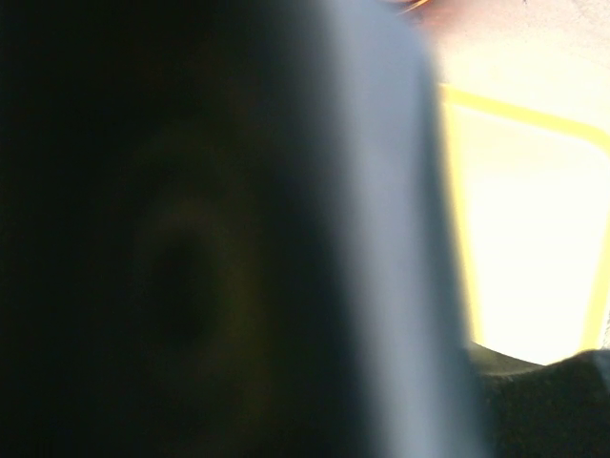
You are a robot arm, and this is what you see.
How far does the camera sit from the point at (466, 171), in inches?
11.0 inches
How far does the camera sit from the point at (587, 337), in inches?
9.3 inches
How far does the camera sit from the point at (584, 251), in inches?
10.0 inches
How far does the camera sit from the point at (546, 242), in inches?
10.2 inches
